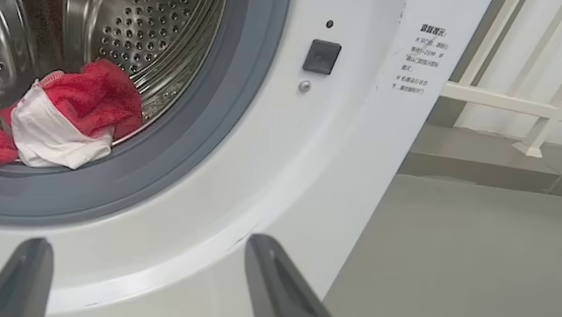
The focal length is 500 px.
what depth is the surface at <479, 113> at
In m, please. 1.86
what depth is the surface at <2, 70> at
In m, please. 0.57
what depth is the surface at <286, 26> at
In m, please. 0.35
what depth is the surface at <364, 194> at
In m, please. 0.43
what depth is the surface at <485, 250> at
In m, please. 1.24
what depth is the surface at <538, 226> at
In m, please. 1.46
